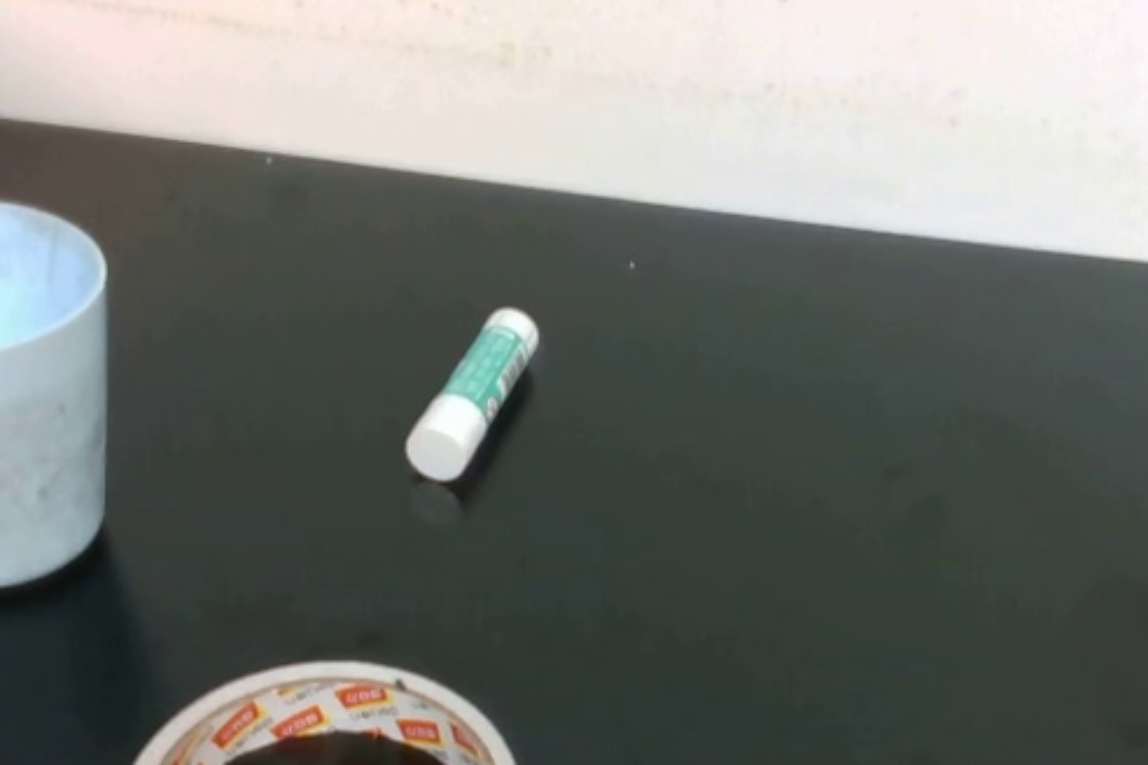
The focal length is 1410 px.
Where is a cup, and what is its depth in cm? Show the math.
Position in the image: (26, 267)
Edges: (29, 208), (29, 579)
Size in pixels = 579 - 208 = 371 px
True size ≈ 10.2 cm
Depth = focal length · true size / size in pixels = 1410 · 10.2 / 371 = 38.8 cm
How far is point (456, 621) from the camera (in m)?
0.404
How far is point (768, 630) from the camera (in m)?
0.423
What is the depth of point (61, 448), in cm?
37.1
